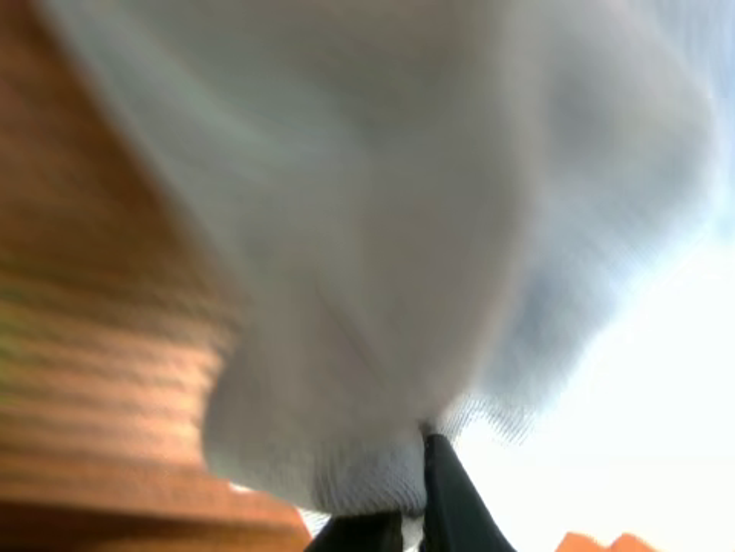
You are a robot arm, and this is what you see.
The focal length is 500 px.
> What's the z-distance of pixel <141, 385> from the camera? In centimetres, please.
8.6cm
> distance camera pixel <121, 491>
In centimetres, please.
10.4cm
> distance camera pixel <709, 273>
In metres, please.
0.079m
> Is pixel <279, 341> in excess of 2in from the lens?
yep
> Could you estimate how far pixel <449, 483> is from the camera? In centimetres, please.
6.9cm
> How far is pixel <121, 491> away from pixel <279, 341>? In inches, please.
2.1in
